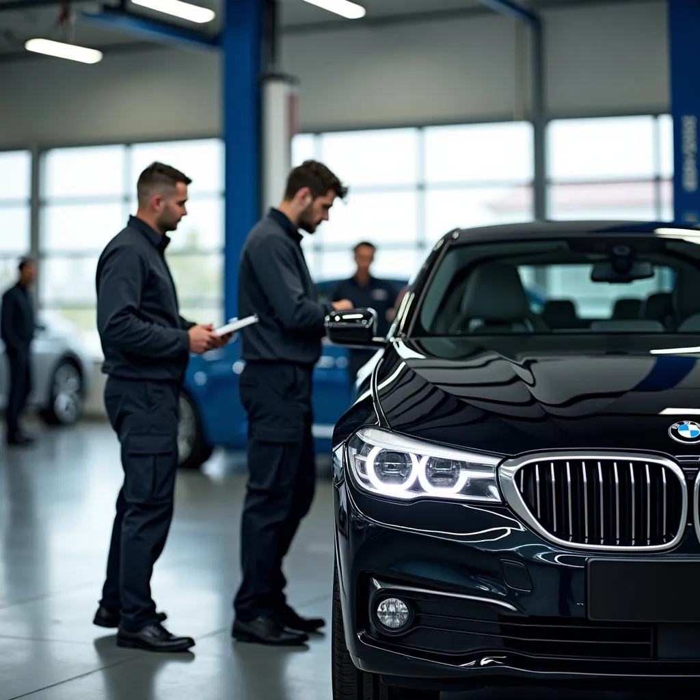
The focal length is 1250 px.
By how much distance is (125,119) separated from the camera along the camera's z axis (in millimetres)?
17859

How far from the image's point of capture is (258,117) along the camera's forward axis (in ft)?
42.4

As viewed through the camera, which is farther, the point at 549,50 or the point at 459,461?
the point at 549,50

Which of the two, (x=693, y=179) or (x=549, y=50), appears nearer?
(x=693, y=179)

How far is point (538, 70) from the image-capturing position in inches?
613

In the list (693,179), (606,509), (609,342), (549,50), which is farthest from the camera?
(549,50)

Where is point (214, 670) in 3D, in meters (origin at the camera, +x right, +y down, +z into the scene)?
(-0.45, 1.07, 4.17)

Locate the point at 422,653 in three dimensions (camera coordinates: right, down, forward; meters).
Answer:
(0.16, 0.68, 2.79)

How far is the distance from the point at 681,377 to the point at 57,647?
253 centimetres

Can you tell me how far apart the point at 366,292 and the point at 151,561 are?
527 cm

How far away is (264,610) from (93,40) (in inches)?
569

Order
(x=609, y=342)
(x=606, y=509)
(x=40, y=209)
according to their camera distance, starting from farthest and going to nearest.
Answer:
(x=40, y=209) > (x=609, y=342) > (x=606, y=509)

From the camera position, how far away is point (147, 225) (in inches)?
181

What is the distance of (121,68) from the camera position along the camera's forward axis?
17.9 metres

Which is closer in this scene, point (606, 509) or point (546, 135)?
point (606, 509)

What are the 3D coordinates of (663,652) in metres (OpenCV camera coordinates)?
(0.68, 0.66, 2.71)

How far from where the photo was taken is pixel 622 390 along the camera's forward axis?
3066 mm

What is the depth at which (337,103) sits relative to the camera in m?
16.6

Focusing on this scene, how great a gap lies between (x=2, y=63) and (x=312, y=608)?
15418mm

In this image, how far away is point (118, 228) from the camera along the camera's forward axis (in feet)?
58.9

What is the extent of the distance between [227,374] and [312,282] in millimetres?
4827

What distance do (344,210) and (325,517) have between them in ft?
32.0

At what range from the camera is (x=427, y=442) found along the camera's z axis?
114 inches
